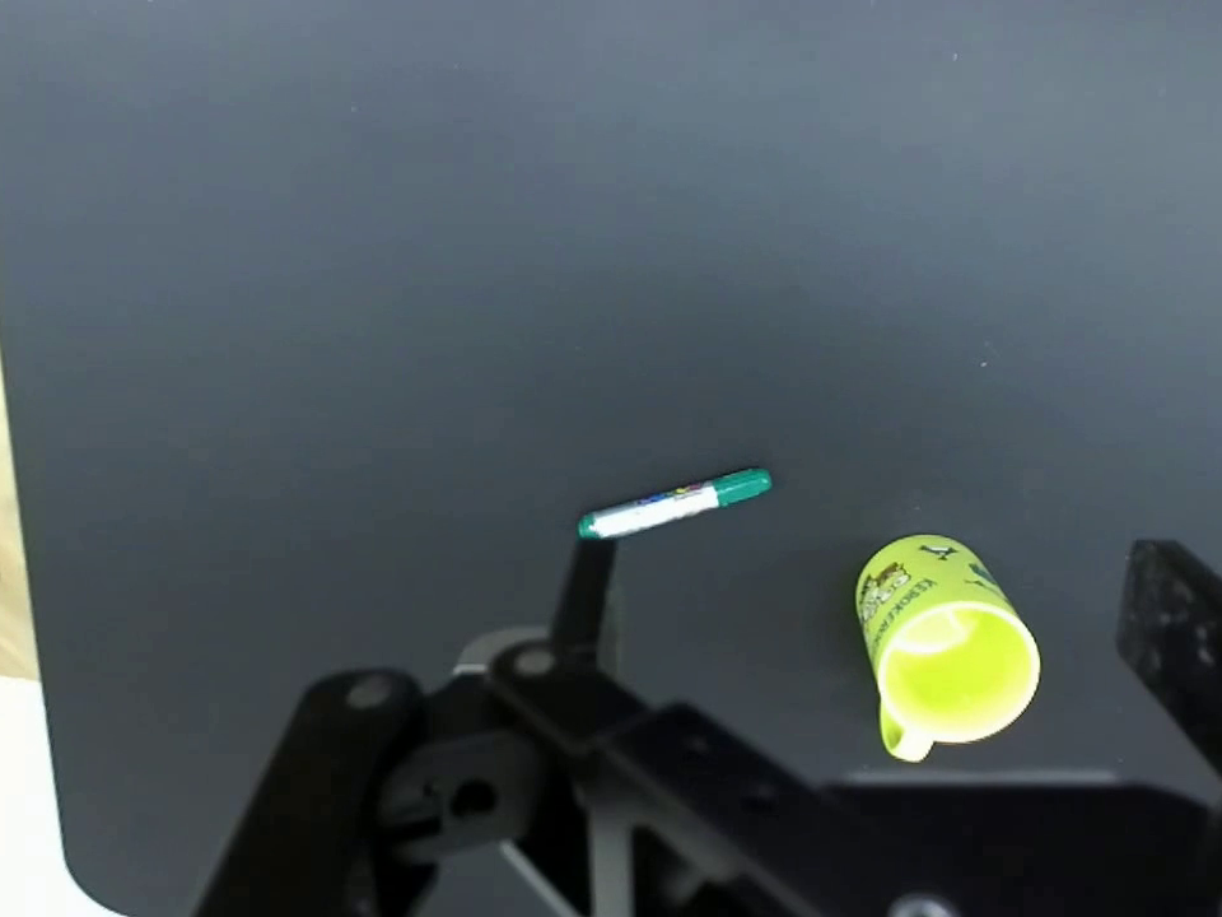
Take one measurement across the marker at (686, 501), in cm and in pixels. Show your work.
Real span ≈ 12.0 cm
Endpoints: (580, 532), (770, 477)
Span in pixels = √((770 - 580)² + (532 - 477)²) = 198 px
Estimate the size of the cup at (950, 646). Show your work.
Real span ≈ 12.0 cm
Endpoints: (928, 535), (969, 740)
Span in pixels = √((969 - 928)² + (740 - 535)²) = 209 px
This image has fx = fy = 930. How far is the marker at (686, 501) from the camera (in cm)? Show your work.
Distance = focal length × real span / span in pixels = 930 × 12.0 / 198 = 56.4 cm
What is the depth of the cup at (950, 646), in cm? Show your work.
Distance = focal length × real span / span in pixels = 930 × 12.0 / 209 = 53.4 cm
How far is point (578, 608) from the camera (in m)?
0.133
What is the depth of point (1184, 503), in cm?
57.1
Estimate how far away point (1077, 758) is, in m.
0.632
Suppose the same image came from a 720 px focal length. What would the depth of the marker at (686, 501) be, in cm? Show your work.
Distance = focal length × real span / span in pixels = 720 × 12.0 / 198 = 43.6 cm
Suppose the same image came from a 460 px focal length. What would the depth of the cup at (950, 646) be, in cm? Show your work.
Distance = focal length × real span / span in pixels = 460 × 12.0 / 209 = 26.4 cm
